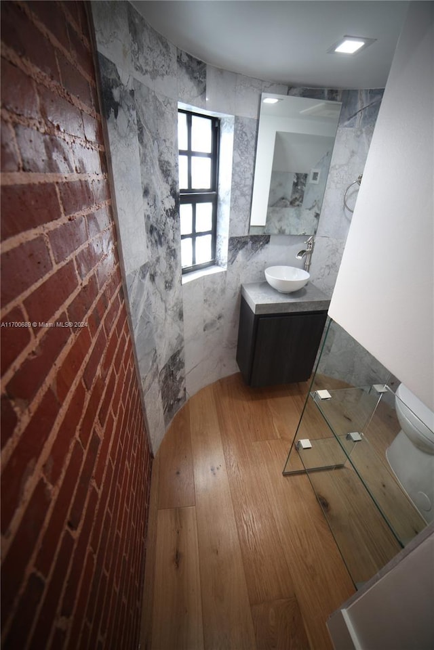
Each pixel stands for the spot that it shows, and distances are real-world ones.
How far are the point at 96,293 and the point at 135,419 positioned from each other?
2.31 ft

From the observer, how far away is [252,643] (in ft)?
3.47

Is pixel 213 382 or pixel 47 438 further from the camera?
pixel 213 382

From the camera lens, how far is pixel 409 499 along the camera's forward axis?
0.99 metres

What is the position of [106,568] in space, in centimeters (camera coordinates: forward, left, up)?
(75, 33, -72)

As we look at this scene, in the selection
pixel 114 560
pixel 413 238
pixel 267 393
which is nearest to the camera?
pixel 413 238

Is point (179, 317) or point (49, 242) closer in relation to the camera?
point (49, 242)

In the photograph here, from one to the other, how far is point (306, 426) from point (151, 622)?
1.21m

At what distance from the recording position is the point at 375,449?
48.9 inches

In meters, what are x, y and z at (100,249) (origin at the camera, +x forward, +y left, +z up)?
(0.83, 0.38, 0.25)

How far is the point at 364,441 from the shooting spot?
129 centimetres

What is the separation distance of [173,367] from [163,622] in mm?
1217

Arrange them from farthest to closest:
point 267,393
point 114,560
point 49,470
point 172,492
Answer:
point 267,393 → point 172,492 → point 114,560 → point 49,470

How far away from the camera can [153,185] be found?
1248 millimetres

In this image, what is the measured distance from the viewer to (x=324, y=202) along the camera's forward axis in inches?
78.8

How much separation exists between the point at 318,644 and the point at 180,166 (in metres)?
2.52

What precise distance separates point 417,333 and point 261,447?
1502 millimetres

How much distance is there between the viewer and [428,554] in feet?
2.20

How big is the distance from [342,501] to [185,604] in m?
0.94

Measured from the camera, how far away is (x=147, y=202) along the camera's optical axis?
121 cm

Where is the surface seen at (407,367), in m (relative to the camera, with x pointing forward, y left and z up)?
(0.64, -0.48, -0.11)

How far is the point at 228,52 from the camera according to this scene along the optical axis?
1253mm
